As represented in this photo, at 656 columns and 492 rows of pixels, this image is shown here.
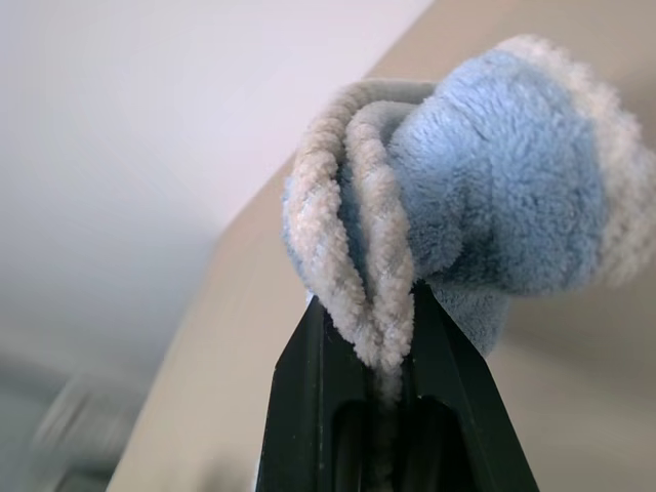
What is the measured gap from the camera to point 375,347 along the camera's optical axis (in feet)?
0.203

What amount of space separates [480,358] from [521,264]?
0.020 metres

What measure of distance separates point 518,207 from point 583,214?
1.0 centimetres

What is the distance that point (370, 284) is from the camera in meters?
0.064

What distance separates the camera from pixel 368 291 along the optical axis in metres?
0.064

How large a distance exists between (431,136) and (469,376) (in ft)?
0.141

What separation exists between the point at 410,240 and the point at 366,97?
42 mm

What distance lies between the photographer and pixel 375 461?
0.063 metres

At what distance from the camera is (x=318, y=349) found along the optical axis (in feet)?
0.201

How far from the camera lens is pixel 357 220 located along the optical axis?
2.64 inches

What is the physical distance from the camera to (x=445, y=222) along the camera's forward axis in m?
0.072

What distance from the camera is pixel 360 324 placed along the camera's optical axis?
0.204ft

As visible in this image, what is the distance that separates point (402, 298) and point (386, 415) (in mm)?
18

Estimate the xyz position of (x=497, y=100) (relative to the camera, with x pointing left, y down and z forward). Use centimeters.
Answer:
(-3.1, -2.6, 7.1)

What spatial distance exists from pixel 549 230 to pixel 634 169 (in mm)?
15

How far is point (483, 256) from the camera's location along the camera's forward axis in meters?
0.076

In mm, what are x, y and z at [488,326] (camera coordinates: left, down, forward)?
(-37, 18, 91)

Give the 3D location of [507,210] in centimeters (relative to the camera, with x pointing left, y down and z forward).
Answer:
(-3.2, -0.6, 7.1)
